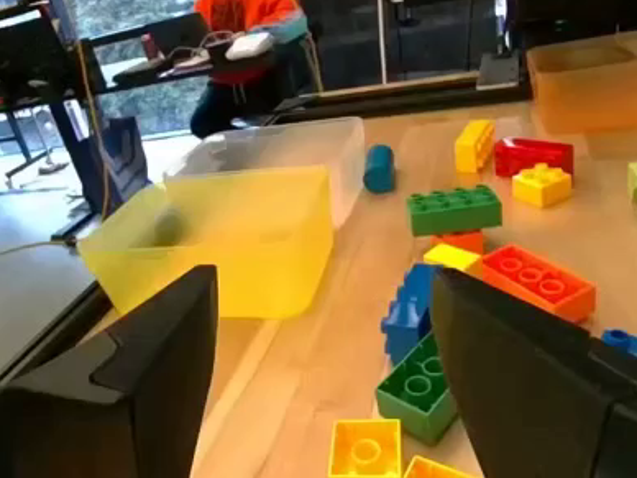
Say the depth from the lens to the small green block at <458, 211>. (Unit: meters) 0.38 m from the camera.
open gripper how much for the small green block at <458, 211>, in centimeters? About 3 cm.
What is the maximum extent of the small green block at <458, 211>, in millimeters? It comes to about 62 mm.
